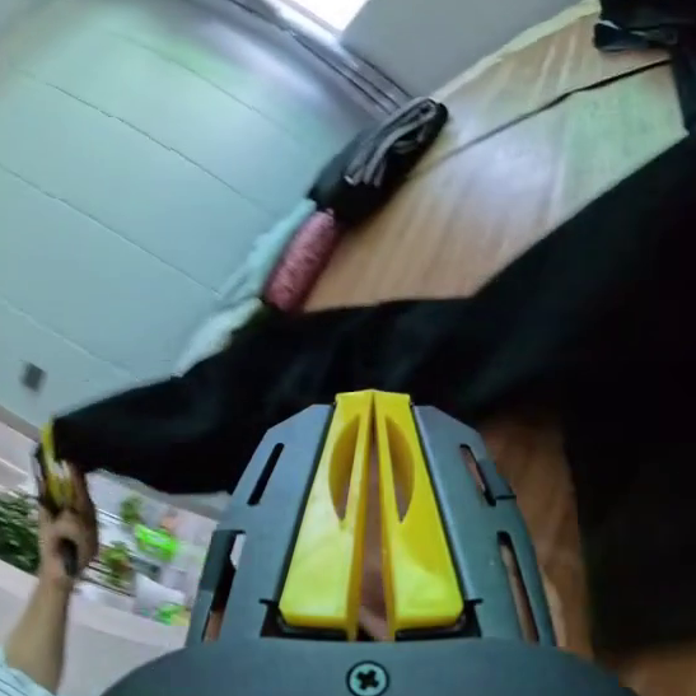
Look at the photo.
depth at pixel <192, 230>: 205.3 cm.
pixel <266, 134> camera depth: 230.8 cm.
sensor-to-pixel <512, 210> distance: 48.5 cm.
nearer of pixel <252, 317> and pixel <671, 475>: Pixel <671, 475>.
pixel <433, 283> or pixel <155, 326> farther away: Pixel <155, 326>.
